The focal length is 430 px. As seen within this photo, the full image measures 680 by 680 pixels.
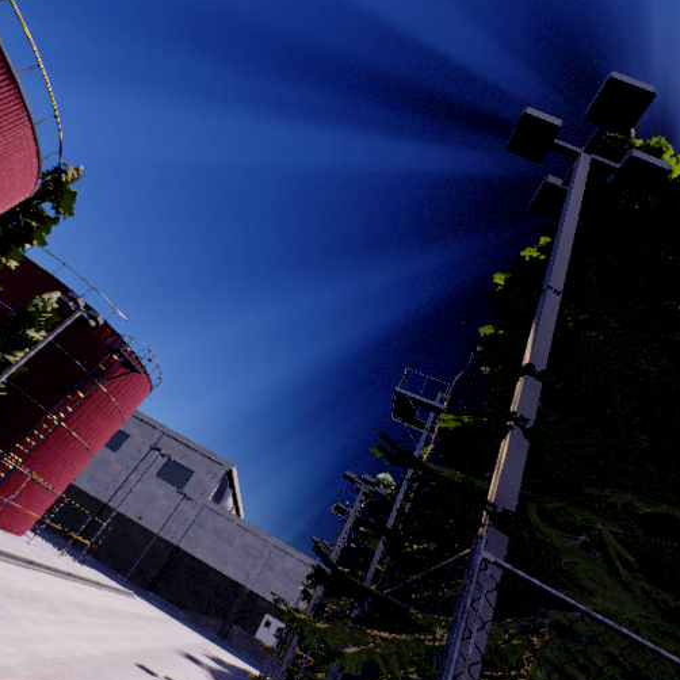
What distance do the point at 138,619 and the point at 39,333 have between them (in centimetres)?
1692

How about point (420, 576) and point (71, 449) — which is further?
point (71, 449)

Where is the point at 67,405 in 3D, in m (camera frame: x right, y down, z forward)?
(-17.08, 4.03, 28.31)

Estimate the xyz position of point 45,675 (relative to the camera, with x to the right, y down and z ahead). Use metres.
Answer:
(-5.73, 6.53, 9.09)

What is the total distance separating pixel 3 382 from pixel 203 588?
3983 centimetres

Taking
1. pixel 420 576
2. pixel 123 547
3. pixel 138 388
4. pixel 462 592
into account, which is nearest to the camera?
pixel 462 592

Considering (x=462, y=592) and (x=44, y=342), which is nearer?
(x=462, y=592)

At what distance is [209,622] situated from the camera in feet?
163

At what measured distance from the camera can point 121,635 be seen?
17.8 metres

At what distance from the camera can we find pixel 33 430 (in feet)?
87.0

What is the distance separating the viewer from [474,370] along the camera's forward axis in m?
15.0

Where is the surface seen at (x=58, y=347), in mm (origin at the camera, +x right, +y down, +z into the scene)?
(-17210, 356, 27536)

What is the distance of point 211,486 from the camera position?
185 ft

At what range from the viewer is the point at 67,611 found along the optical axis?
16235 mm

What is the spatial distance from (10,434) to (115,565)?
107ft

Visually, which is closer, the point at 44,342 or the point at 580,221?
the point at 580,221

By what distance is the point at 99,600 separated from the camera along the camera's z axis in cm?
2375

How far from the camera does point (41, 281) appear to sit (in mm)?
27508

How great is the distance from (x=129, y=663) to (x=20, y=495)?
1824 cm

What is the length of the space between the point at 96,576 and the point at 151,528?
1472 cm

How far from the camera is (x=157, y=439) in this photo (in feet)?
192

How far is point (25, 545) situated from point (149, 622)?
8.67 metres

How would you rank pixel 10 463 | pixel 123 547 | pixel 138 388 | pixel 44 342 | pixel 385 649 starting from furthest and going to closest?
1. pixel 123 547
2. pixel 138 388
3. pixel 10 463
4. pixel 44 342
5. pixel 385 649
